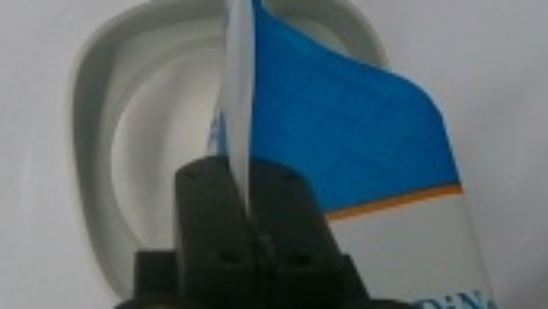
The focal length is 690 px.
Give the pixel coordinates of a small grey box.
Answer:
(141, 151)

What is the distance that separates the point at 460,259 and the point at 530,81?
156 millimetres

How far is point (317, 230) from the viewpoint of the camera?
98 mm

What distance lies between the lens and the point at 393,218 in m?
0.144

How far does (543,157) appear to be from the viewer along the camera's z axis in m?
0.277

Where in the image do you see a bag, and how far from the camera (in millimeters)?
(342, 122), 149 millimeters

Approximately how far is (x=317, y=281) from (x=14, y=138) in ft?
0.615

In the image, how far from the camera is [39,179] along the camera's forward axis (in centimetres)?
24.5

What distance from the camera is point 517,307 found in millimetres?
270

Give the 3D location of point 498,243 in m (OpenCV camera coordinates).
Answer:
(0.084, 0.034, 0.271)

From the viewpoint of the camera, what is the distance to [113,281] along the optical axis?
0.148 m

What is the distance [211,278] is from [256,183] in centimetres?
3.3

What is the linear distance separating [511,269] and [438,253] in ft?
0.470

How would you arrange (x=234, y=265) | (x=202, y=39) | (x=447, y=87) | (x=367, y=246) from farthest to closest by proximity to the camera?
(x=447, y=87) → (x=202, y=39) → (x=367, y=246) → (x=234, y=265)

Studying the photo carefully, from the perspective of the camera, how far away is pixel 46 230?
24.4 centimetres

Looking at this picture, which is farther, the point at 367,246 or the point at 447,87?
the point at 447,87

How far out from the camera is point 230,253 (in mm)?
91

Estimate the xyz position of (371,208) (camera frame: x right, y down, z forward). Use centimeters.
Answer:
(1.9, 1.1, 14.4)
